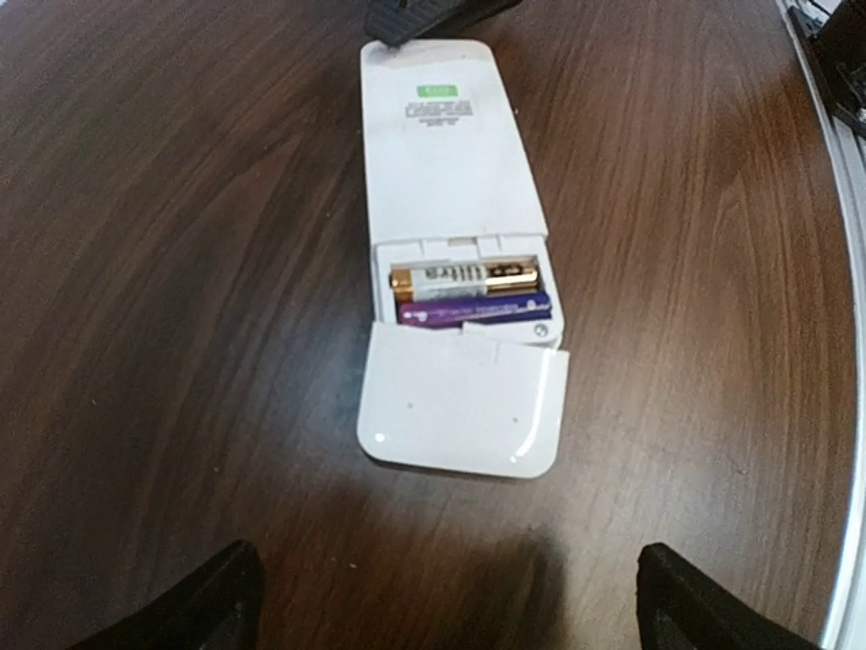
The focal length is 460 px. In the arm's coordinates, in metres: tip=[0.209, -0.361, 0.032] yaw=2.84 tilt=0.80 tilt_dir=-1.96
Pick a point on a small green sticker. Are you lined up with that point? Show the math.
Small green sticker: pixel (425, 91)
Going straight down, the gripper lands at: (441, 563)
Error right in the picture: about -0.009 m
Error up in the picture: about 0.154 m
Picture right, in the arm's axes = (cos(yaw), sin(yaw)) = (cos(2.84), sin(2.84)) = (-0.955, 0.297)
Picture up, in the arm's axes = (-sin(yaw), cos(yaw)) = (-0.297, -0.955)
Move = error right * picture right + error up * picture up = -0.009 * (-0.955, 0.297) + 0.154 * (-0.297, -0.955) = (-0.037, -0.150) m
New position = tip + move = (0.209, -0.361) + (-0.037, -0.150) = (0.172, -0.511) m
Length of the move = sqrt((-0.037)^2 + (-0.150)^2) = 0.154 m
Lined up (within 0.02 m)? 0.154 >= 0.02, so no
